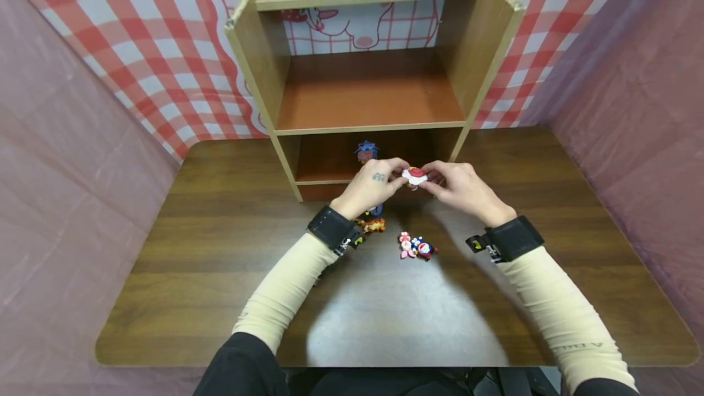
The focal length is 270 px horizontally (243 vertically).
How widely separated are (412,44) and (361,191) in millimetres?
378

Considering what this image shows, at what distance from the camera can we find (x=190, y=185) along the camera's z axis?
26.56 inches

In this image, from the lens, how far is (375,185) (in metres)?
0.427

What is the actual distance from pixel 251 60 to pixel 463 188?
365mm

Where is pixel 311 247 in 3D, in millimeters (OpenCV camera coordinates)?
(-51, 82, 398)

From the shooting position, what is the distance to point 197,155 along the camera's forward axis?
29.28 inches

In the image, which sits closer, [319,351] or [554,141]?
[319,351]

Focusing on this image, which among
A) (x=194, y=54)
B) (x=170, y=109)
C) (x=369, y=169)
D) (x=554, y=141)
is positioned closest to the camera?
(x=369, y=169)

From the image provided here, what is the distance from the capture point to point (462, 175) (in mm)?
421

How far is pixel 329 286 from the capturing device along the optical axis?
506mm

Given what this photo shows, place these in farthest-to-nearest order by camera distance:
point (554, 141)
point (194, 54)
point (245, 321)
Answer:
point (554, 141) > point (194, 54) > point (245, 321)

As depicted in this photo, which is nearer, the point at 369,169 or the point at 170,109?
the point at 369,169

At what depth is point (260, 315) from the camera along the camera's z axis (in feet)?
1.159

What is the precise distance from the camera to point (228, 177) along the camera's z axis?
696 mm

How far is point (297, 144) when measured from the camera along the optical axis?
1.922ft

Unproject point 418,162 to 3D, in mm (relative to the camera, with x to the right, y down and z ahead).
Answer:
(149, -79, 548)

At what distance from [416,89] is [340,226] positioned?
0.978ft

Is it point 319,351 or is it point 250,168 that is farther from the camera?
point 250,168

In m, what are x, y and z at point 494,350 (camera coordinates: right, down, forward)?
(0.247, 0.281, 0.442)

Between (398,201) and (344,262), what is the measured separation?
202mm

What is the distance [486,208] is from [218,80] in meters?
0.613

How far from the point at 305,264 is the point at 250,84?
285 mm

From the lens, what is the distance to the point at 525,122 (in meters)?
0.725
